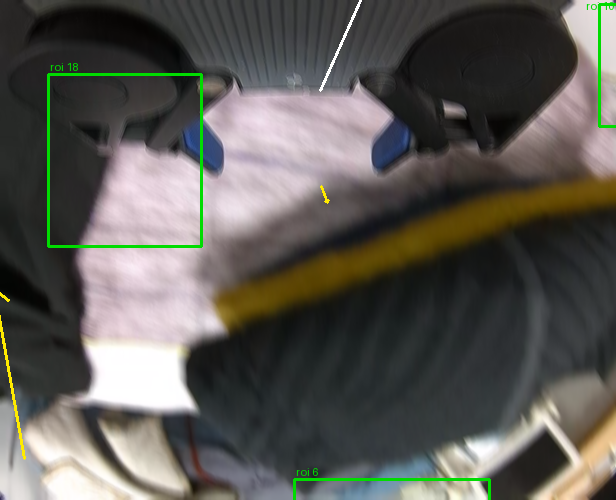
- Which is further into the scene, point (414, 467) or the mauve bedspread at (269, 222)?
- point (414, 467)
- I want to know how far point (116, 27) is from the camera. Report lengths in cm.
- approx. 3.7 cm
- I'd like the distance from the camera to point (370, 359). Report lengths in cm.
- approx. 16.2 cm
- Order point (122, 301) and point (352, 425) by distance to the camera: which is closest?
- point (352, 425)
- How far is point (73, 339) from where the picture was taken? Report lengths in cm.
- approx. 24.6 cm
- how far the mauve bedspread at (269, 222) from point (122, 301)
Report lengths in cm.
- approx. 19.2 cm
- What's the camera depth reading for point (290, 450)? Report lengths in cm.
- approx. 18.4 cm
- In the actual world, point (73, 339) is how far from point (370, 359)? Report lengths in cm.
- approx. 32.2 cm
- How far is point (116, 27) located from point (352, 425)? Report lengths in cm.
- approx. 23.0 cm
